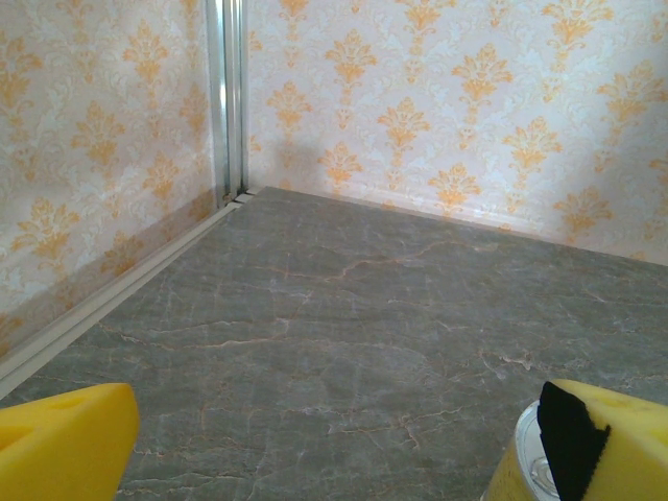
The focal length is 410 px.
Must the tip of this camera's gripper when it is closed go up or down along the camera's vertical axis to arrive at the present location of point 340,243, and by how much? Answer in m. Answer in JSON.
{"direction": "up", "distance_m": 0.042}

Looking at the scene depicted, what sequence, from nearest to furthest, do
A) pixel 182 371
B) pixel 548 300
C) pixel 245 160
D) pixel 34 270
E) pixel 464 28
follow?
1. pixel 182 371
2. pixel 34 270
3. pixel 548 300
4. pixel 464 28
5. pixel 245 160

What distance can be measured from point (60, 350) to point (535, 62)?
482mm

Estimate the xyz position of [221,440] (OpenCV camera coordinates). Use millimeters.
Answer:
(-57, 102, 219)

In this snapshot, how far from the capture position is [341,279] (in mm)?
364

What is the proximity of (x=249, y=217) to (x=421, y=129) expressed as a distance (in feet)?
0.721

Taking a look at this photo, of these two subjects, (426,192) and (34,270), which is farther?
(426,192)

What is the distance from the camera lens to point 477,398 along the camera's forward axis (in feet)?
0.850

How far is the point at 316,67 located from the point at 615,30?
298mm

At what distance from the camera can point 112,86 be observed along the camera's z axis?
0.359 metres

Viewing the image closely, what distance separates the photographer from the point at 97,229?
0.381 metres

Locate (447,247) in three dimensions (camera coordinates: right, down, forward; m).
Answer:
(0.123, -0.004, 0.429)

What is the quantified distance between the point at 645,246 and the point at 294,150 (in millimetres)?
422

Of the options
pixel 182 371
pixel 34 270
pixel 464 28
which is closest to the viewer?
pixel 182 371

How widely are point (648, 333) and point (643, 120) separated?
0.214 meters

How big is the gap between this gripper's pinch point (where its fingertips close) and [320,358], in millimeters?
188

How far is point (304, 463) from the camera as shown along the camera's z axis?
21.1cm

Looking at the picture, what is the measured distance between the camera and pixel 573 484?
0.080 metres

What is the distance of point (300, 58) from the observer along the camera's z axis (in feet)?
1.575

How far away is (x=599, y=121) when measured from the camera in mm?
413

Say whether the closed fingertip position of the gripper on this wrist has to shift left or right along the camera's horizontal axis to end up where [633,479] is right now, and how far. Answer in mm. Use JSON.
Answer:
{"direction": "right", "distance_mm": 46}

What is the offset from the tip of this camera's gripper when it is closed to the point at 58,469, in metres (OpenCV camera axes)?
(-0.049, 0.004, -0.022)

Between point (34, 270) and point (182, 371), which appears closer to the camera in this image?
point (182, 371)

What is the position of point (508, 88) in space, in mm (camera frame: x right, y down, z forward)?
(188, -171, 426)

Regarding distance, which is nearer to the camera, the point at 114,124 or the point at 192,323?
the point at 192,323

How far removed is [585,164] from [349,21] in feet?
0.975

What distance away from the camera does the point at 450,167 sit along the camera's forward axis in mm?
479
